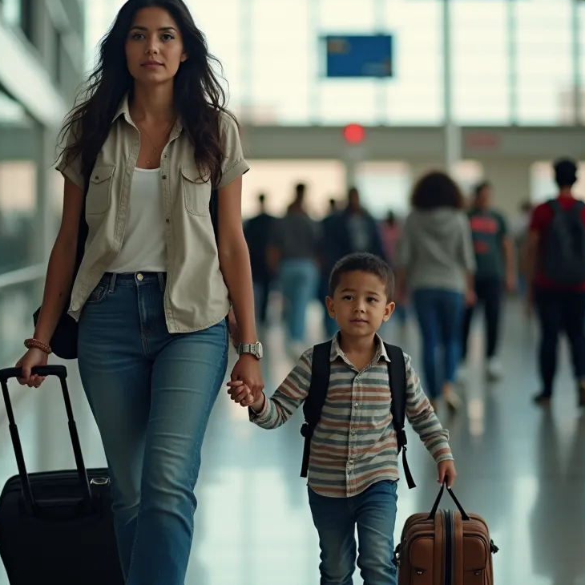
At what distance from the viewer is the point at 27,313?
30.8 m

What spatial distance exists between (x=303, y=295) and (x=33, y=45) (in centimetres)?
402

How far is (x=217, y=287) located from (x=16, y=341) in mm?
19691

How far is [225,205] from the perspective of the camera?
7.52 m

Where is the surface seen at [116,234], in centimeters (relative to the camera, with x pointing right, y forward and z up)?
(-45, 731, 15)

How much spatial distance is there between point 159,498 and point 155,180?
0.88 m

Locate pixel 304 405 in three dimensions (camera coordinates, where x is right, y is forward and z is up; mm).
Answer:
(33, 7964, -318)

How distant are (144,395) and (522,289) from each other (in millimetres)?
54608

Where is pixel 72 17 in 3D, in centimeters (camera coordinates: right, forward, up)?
(-351, 4530, 439)

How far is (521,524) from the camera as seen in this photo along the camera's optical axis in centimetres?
1216

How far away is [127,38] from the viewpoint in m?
7.53

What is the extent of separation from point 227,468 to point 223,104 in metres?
7.71

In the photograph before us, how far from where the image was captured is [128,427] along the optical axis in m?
7.41

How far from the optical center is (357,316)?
25.5 feet

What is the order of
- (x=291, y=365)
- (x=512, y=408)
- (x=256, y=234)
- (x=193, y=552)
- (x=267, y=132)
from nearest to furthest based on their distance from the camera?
(x=193, y=552), (x=512, y=408), (x=291, y=365), (x=256, y=234), (x=267, y=132)

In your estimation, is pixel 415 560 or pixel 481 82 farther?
pixel 481 82

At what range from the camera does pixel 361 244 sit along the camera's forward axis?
28.5m

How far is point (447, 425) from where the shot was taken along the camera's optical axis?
61.7ft

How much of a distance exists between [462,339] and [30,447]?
29.6ft

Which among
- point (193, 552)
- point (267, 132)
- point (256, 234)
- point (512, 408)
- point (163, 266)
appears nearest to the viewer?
point (163, 266)

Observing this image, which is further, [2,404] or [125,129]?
[2,404]

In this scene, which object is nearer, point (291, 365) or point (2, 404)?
point (2, 404)

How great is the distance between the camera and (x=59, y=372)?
293 inches
